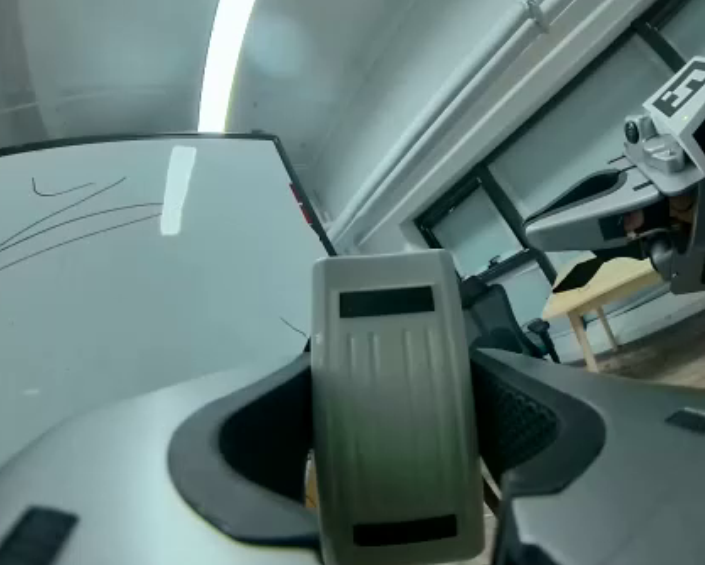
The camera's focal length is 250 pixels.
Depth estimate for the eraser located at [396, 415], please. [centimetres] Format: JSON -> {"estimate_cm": 9.9}
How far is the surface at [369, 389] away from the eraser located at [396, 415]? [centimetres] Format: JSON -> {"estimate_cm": 1.5}
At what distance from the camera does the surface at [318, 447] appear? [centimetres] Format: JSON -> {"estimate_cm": 10.1}
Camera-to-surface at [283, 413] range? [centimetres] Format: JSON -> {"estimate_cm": 9.2}
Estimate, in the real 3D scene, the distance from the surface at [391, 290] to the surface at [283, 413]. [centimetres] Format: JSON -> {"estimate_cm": 6.3}
